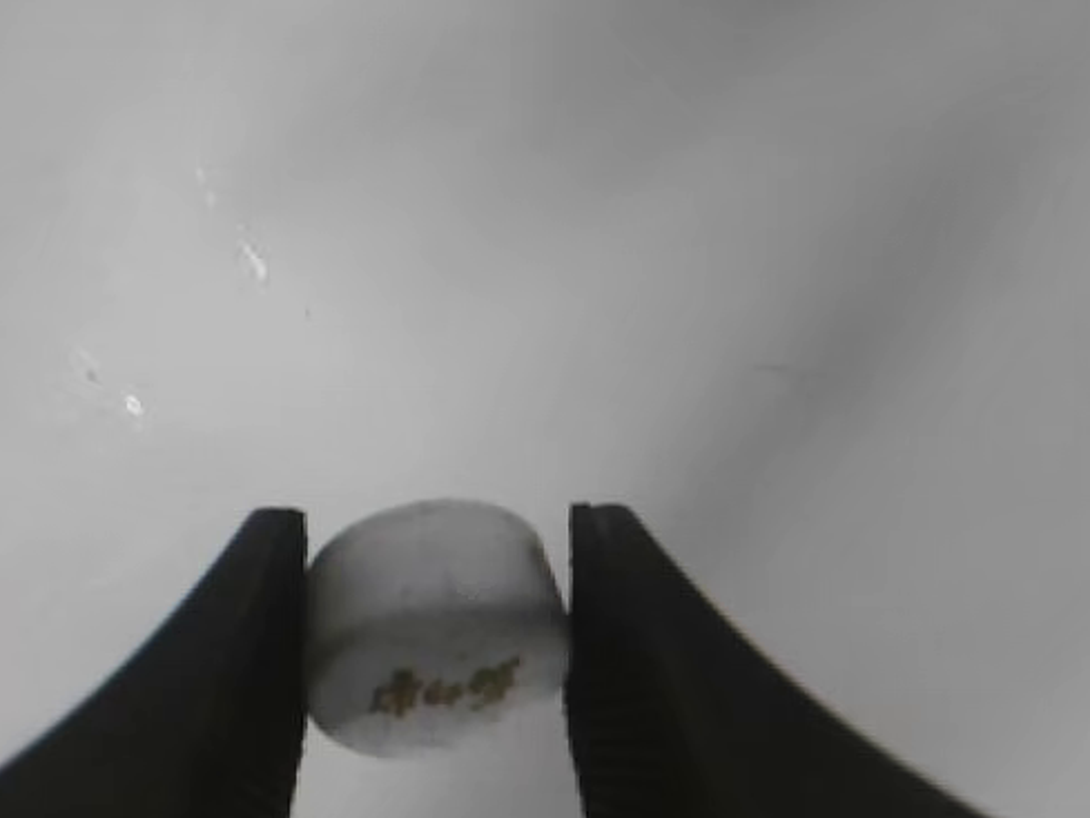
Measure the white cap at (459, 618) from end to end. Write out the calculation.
Physical span ≈ 2.5 cm
Endpoints: (309, 647), (561, 600)
Span in pixels = sqrt((561 - 309)^2 + (647 - 600)^2) = 256 px
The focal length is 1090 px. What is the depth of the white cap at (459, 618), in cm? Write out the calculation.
Distance from the camera = focal length * physical span / span in pixels = 1090 * 2.5 / 256 = 10.6 cm
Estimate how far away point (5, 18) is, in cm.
21.2
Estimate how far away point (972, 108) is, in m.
0.215
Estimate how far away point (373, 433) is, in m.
0.234
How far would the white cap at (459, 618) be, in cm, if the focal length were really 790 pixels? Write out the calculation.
Distance from the camera = focal length * physical span / span in pixels = 790 * 2.5 / 256 = 7.7 cm
